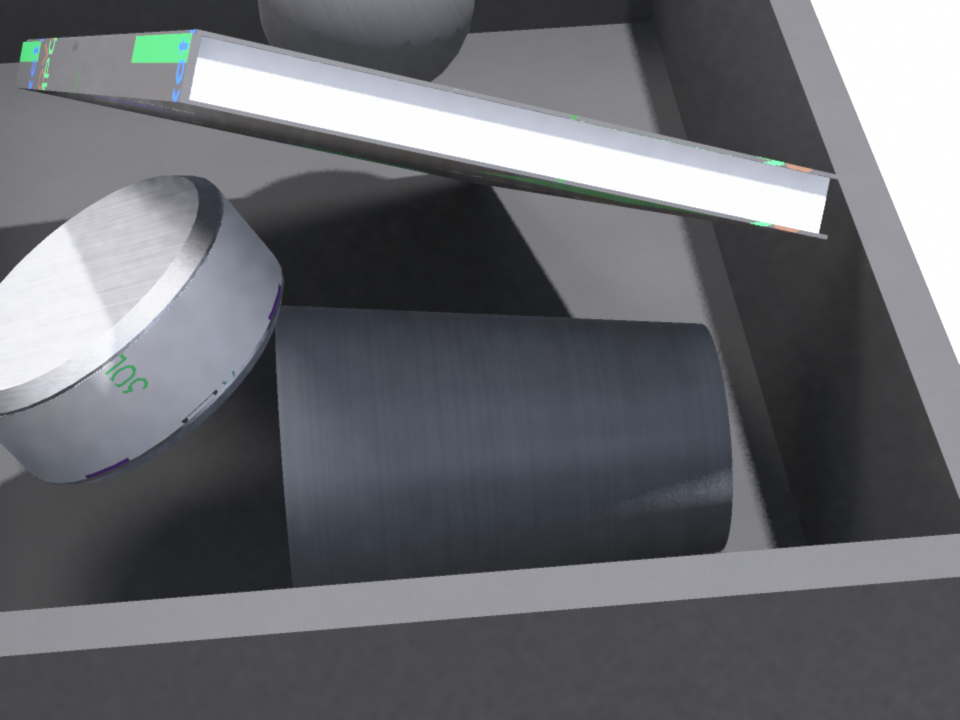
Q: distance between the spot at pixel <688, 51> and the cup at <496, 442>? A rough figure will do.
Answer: 247 millimetres
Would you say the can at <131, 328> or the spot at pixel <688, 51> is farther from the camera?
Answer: The spot at pixel <688, 51>
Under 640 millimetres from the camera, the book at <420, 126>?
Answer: Yes
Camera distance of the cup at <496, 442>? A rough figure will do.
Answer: 498 millimetres
